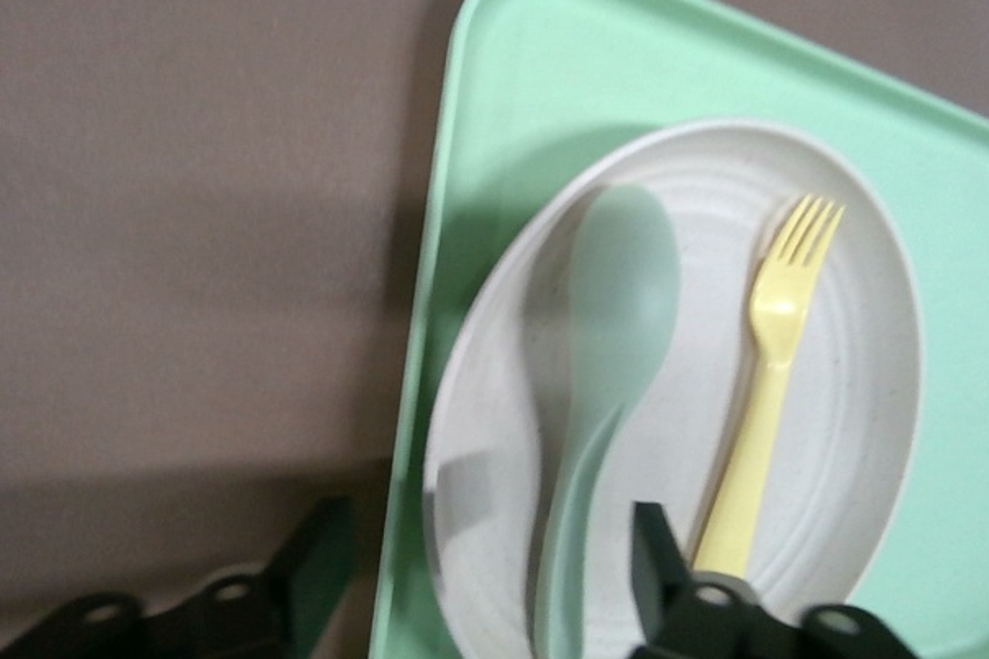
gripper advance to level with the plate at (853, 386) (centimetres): 9
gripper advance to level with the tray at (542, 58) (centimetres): 3
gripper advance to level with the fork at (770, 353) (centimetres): 7
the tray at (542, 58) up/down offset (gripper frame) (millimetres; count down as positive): -132
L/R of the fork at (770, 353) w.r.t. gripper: right
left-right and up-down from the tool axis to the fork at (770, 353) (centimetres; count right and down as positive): [+10, -4]
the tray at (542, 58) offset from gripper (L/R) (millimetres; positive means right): +14
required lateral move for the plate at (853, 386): right
